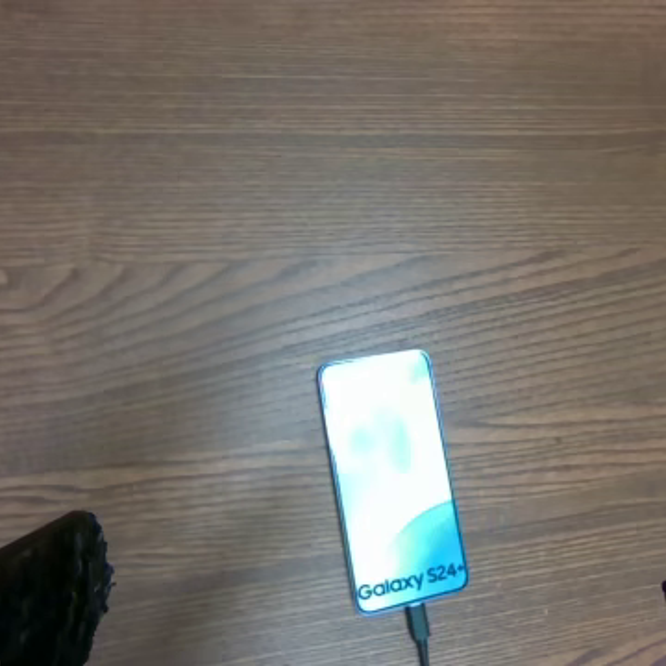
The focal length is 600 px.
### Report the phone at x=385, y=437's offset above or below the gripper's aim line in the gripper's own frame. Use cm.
Down: 15.9cm

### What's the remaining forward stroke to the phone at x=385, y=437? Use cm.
24.9cm

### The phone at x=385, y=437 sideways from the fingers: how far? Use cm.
Left: 1.0cm

